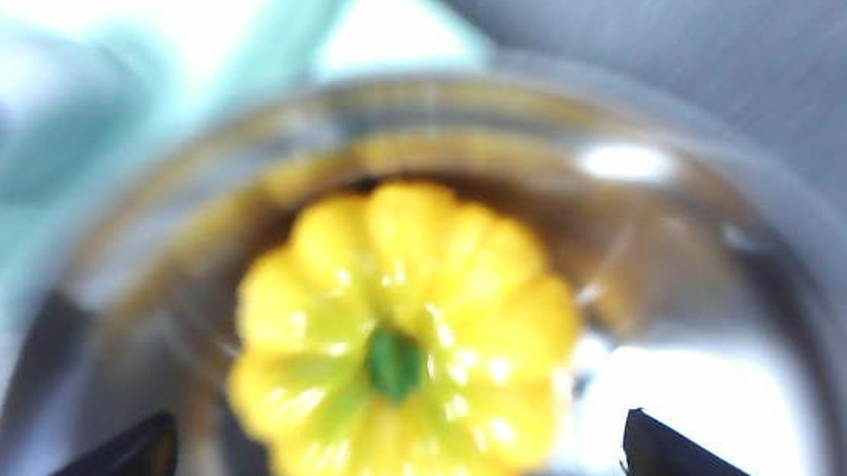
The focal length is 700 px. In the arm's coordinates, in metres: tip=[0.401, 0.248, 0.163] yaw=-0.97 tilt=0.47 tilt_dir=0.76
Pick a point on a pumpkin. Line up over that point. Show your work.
Pumpkin: pixel (401, 352)
Spot straight below the gripper: (410, 420)
Gap right in the picture: about -0.002 m
Gap up in the picture: about 0.013 m
Picture right, in the arm's axes = (cos(yaw), sin(yaw)) = (cos(-0.97), sin(-0.97)) = (0.565, -0.825)
Picture up, in the arm's axes = (-sin(yaw), cos(yaw)) = (0.825, 0.565)
Move = gap right * picture right + gap up * picture up = -0.002 * (0.565, -0.825) + 0.013 * (0.825, 0.565) = (0.010, 0.009) m
Goal = tip + move = (0.401, 0.248) + (0.010, 0.009) = (0.411, 0.257) m
Distance to move = sqrt(0.010^2 + 0.009^2) = 0.013 m
Already lined up (within 0.02 m)? 0.013 < 0.02, so yes
